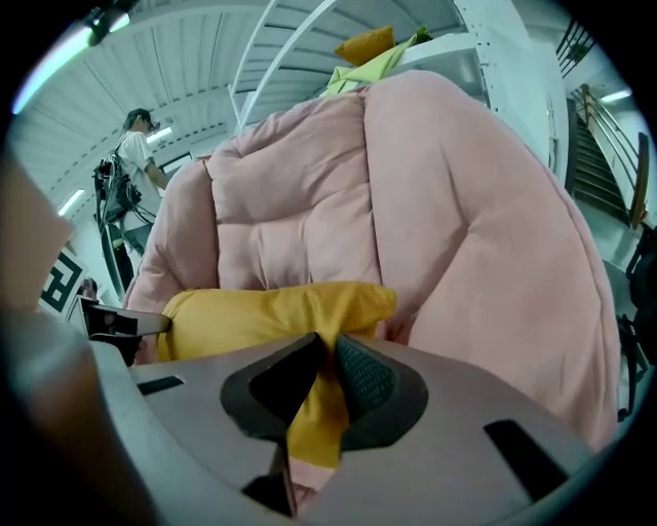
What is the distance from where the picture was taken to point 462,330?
80 mm

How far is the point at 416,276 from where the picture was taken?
0.15 m

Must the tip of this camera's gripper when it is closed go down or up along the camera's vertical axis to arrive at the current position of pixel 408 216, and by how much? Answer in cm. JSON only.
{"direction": "up", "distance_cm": 9.8}

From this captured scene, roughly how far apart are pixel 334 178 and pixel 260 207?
146 mm

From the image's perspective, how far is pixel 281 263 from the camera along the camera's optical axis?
0.26 m

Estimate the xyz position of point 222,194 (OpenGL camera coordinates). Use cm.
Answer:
(-22.2, 13.6, -27.0)

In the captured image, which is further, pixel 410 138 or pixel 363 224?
pixel 363 224

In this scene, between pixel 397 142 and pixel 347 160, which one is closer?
pixel 397 142

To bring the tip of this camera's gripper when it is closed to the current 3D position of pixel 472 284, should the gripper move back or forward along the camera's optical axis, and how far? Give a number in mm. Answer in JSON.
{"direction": "back", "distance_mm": 23}

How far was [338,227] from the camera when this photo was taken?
22.8 cm

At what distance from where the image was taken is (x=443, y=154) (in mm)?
98

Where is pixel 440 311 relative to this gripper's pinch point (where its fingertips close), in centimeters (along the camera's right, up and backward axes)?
(10.0, 1.0, -0.3)

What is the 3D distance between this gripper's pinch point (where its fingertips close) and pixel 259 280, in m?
0.22

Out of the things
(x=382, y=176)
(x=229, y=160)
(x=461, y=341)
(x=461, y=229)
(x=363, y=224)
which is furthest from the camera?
(x=229, y=160)

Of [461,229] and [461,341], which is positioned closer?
[461,341]

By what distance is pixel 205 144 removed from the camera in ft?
8.76

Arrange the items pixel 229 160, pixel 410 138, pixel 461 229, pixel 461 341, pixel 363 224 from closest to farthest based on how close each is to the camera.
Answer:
1. pixel 461 341
2. pixel 461 229
3. pixel 410 138
4. pixel 363 224
5. pixel 229 160

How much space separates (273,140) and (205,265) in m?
0.28

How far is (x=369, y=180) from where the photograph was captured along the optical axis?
0.714ft

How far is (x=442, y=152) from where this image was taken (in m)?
0.10

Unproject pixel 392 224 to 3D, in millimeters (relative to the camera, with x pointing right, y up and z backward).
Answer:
(72, 41, -168)

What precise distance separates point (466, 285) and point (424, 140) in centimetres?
13.4

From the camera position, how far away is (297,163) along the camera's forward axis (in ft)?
0.73

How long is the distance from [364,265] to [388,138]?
168mm

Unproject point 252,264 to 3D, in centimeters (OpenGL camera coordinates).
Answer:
(-14.8, -0.9, -27.9)

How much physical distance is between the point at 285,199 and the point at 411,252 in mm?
214

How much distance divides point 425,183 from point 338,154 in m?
0.15
